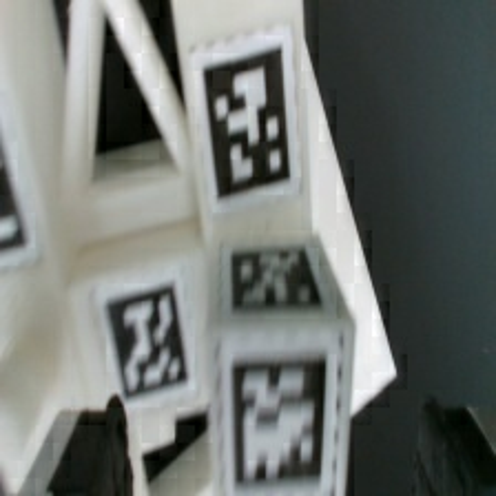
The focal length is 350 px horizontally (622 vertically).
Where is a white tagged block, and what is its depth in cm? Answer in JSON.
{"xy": [282, 357], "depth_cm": 7.2}
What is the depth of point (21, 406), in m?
0.090
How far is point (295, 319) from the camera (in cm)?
7.3
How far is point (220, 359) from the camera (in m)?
0.071
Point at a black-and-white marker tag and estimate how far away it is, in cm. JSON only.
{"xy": [244, 85], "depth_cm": 8.8}
